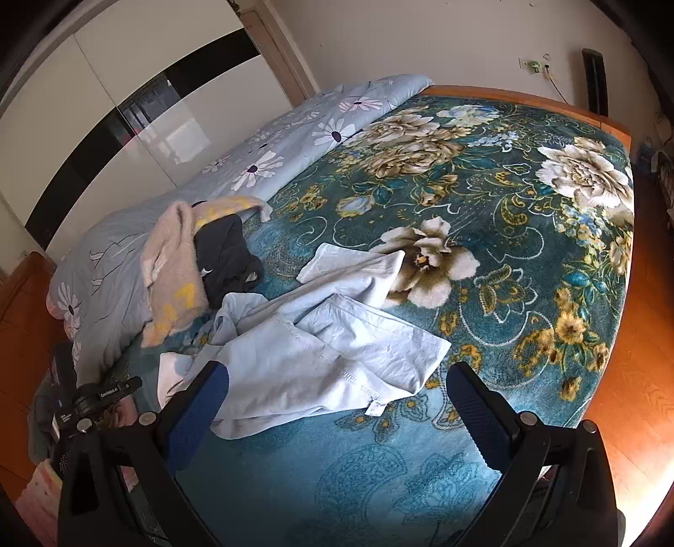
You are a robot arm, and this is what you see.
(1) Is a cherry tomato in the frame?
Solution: no
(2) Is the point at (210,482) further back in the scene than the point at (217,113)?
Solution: no
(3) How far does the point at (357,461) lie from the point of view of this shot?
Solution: 222 mm
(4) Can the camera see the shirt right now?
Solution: yes
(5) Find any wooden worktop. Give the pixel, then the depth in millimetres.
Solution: I can't see the wooden worktop here.
